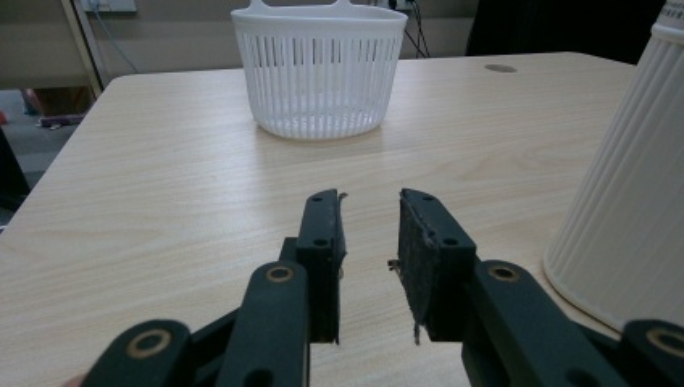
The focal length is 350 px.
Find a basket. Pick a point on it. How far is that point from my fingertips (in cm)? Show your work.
Where the fingertips would meet: at (371, 216), depth: about 11.4 cm
Basket: at (320, 50), depth: about 25.4 cm
Forward = object depth - fingertip depth = 25.4 - 11.4 = 14.0 cm
Right of the fingertips: about -2.5 cm
Down from the fingertips: about -11.2 cm
Total distance = sqrt(forward^2 + right^2 + down^2) = sqrt(14.0^2 + (-2.5)^2 + (-11.2)^2) = 18.1 cm
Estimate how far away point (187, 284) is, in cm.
16.5
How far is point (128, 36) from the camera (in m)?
1.322
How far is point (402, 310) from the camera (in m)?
0.159
